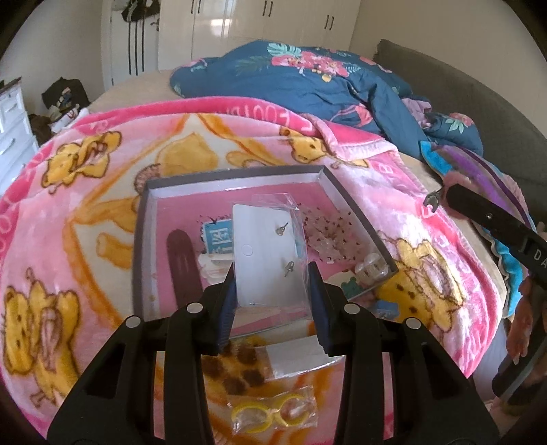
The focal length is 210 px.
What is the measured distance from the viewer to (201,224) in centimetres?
27.7

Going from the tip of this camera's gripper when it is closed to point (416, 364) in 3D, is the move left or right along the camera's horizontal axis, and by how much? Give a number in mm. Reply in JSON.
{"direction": "right", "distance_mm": 45}

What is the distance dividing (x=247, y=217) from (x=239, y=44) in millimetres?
2607

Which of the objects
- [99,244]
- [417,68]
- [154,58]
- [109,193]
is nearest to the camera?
[99,244]

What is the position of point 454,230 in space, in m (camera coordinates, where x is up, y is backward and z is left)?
(-0.030, -0.354, -0.421)

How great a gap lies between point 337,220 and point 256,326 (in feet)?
0.606

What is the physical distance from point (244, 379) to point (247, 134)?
0.444 meters

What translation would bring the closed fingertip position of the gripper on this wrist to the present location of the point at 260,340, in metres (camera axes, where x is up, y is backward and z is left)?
(-0.092, -0.061, 0.013)

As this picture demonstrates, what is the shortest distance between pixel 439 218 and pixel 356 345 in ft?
1.514

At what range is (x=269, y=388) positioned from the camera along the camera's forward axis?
15.5 centimetres

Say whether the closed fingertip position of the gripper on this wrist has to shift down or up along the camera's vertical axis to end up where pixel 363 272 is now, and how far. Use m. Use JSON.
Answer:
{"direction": "down", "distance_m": 0.034}

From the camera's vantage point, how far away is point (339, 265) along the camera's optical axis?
0.271 metres

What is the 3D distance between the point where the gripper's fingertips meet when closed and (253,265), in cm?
2.7

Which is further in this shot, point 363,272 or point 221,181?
point 221,181

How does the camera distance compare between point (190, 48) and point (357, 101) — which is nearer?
point (357, 101)

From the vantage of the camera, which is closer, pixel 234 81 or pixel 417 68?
pixel 234 81

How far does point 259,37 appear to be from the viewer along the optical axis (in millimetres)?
1762

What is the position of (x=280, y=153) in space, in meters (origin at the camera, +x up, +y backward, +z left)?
(0.134, -0.423, -0.015)

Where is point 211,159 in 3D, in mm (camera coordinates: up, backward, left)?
(110, -376, 117)

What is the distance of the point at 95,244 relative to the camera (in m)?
0.213

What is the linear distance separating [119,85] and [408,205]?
1444 millimetres

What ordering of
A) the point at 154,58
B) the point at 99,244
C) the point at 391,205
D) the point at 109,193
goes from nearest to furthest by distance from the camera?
the point at 99,244
the point at 109,193
the point at 391,205
the point at 154,58

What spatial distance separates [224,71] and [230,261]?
1.846 feet

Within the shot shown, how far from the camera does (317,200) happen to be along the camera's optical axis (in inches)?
13.90

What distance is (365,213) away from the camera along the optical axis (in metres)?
0.342

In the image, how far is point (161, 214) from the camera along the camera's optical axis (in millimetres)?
275

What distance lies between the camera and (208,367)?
16.0 cm
